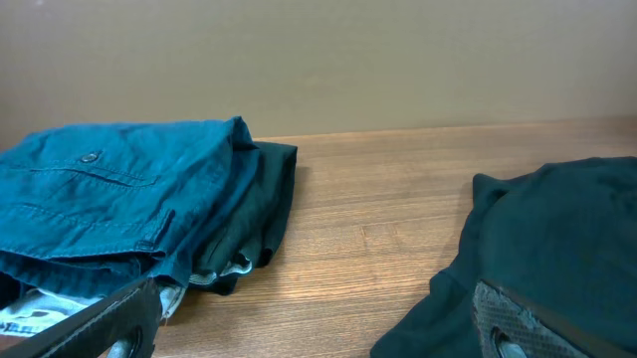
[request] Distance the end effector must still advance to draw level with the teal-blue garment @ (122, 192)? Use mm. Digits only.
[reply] 180
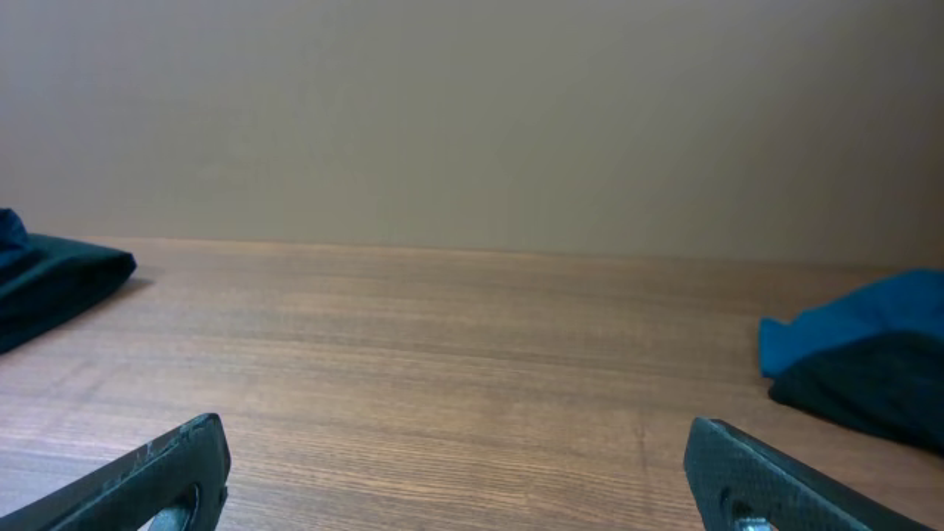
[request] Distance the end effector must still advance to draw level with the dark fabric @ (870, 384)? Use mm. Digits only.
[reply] 205
